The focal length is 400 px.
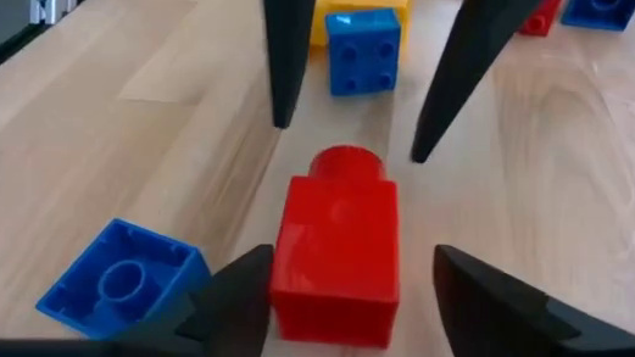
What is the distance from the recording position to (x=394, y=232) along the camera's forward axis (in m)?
0.10

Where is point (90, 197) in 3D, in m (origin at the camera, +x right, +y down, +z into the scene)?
(-0.091, 0.008, 0.158)

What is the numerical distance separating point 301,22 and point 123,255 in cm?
8.6

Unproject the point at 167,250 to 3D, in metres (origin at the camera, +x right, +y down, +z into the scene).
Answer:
(-0.043, 0.021, 0.113)

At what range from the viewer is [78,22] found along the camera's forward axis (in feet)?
0.88

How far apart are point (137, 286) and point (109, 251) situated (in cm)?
1.4

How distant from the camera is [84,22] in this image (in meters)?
0.27

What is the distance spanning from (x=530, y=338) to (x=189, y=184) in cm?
13.1

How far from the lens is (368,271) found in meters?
0.09

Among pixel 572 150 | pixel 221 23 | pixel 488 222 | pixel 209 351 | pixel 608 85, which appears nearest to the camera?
pixel 209 351

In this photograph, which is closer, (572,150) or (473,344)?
(473,344)

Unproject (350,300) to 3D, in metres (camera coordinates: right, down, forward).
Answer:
(0.008, 0.028, 0.090)

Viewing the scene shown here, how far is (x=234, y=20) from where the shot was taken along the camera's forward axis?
0.26 m

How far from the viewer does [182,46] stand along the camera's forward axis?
0.24 meters

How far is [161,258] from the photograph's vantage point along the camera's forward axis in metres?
0.12

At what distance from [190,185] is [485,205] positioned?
11.4cm

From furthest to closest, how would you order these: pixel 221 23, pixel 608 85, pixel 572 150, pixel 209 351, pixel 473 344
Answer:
pixel 221 23
pixel 608 85
pixel 572 150
pixel 473 344
pixel 209 351

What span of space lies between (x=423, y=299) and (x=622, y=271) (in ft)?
0.21

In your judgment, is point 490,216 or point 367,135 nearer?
point 490,216

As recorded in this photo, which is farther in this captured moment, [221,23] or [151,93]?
[221,23]

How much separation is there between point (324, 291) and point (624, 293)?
0.10 m

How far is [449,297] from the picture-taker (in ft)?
0.31

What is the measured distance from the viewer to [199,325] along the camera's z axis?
62 mm
